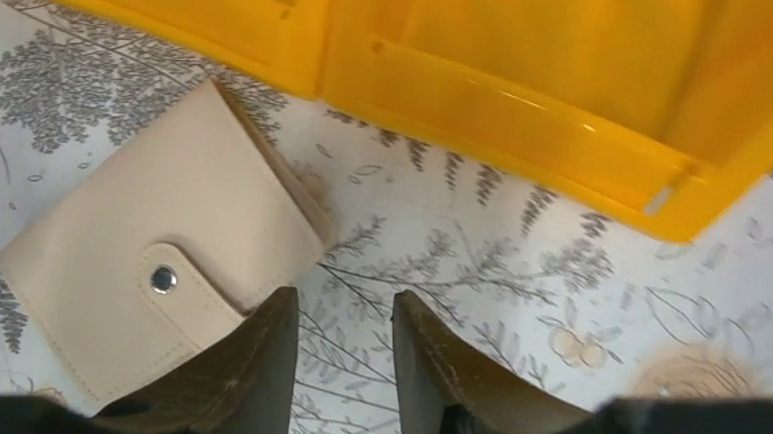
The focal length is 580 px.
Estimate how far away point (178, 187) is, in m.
0.203
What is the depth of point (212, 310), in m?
0.197
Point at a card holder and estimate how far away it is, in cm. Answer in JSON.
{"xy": [190, 229], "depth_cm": 20.2}
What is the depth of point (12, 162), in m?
0.228
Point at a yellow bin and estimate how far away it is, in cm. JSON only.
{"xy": [614, 46], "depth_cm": 19.8}
